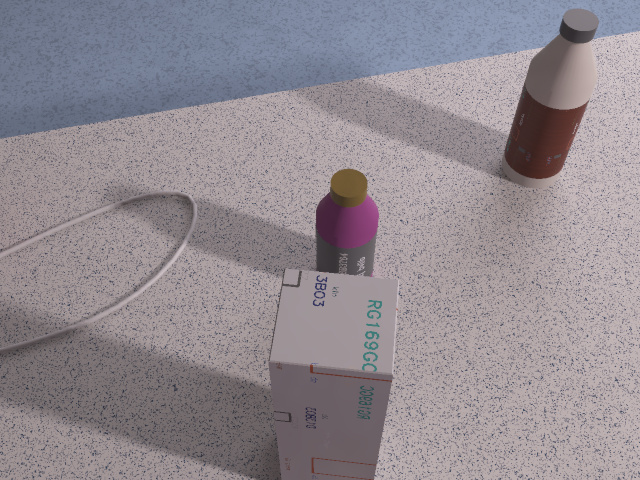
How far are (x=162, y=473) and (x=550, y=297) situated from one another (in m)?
0.377

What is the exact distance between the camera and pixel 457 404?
2.124ft

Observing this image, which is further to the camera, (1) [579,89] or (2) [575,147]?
(2) [575,147]

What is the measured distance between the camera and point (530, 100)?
708 mm

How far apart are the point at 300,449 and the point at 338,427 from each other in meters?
0.054

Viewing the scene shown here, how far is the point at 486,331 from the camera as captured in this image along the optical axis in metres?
0.688

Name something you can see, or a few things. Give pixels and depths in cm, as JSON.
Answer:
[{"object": "bottle", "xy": [552, 103], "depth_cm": 69.2}]

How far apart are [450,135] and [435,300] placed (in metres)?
0.210

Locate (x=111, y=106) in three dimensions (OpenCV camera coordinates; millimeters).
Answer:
(-501, -321, 1843)

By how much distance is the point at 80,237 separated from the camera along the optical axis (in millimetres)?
747

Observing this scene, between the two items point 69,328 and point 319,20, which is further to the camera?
point 319,20

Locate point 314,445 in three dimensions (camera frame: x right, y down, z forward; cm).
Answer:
(-0.4, 14.0, 52.5)

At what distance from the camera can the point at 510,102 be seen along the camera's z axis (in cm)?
85.8

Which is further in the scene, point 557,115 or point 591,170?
point 591,170

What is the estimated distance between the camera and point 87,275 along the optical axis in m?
0.721

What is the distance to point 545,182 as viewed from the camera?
780 millimetres

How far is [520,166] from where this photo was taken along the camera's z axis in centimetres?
76.9

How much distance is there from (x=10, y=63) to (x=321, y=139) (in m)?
1.395
